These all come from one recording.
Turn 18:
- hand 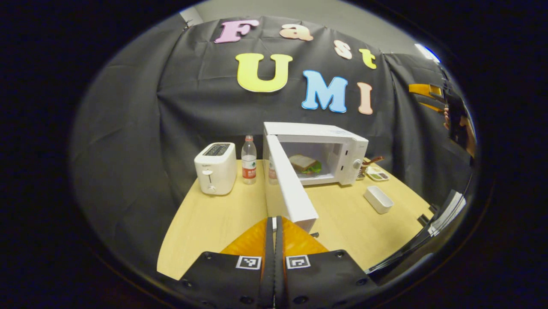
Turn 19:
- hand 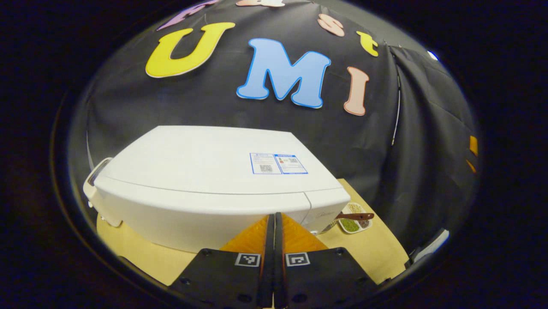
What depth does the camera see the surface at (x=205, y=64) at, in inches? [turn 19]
12.7 inches.
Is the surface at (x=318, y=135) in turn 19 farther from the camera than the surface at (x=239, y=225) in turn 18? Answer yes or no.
Yes.
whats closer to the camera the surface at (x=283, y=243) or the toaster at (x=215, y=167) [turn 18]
The surface at (x=283, y=243).
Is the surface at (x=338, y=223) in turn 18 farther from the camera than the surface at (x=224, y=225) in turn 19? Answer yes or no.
Yes.
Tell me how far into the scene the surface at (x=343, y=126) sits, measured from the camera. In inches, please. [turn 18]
35.2 inches.
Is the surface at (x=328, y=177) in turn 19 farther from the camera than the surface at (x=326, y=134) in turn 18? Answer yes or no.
No.
